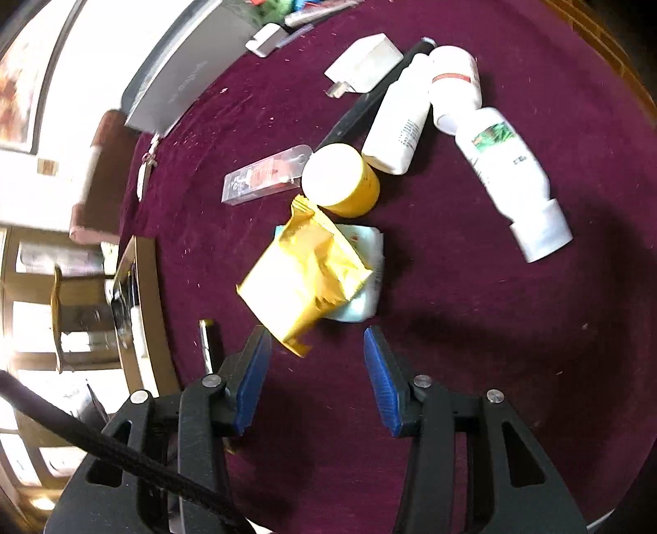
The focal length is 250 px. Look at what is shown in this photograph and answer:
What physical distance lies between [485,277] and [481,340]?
0.035 meters

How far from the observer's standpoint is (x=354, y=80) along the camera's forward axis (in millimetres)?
138

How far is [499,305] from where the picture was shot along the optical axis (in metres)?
0.109

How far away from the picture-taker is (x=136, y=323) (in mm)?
307

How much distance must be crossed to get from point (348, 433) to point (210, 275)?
19.7 centimetres

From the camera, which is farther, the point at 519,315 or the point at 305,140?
the point at 305,140

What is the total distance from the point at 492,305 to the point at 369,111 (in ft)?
0.481

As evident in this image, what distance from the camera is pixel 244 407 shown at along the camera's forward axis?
2.76 inches

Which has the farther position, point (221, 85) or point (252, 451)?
point (221, 85)

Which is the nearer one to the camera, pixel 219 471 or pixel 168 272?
pixel 219 471

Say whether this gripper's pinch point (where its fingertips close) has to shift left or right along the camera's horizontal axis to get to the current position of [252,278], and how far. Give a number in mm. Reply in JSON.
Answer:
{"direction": "left", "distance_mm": 40}

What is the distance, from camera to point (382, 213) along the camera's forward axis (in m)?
0.151

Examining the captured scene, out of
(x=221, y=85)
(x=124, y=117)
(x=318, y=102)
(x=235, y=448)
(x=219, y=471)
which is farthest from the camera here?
(x=124, y=117)

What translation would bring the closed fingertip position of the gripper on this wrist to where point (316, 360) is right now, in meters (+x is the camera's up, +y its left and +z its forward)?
(-0.026, 0.001, 0.041)

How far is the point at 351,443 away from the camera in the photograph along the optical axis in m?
0.149

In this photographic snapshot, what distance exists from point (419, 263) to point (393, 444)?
118 mm

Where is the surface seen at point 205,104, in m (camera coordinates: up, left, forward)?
(0.262, 0.175, 0.308)

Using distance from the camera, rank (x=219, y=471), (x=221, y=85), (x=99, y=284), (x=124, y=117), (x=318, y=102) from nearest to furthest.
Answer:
(x=219, y=471), (x=318, y=102), (x=221, y=85), (x=124, y=117), (x=99, y=284)

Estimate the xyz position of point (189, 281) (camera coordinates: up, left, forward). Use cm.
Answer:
(-1.3, 15.0, 27.3)

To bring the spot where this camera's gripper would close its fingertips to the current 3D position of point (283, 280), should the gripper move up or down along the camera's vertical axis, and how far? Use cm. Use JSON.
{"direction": "up", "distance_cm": 3.1}

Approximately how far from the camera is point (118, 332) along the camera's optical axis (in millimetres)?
350

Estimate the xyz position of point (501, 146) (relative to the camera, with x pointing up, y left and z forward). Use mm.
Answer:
(58, -87, 85)

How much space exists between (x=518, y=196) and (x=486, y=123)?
3.9 cm

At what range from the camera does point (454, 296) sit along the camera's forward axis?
124 millimetres

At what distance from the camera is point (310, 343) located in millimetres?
174

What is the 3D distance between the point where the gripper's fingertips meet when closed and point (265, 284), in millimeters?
46
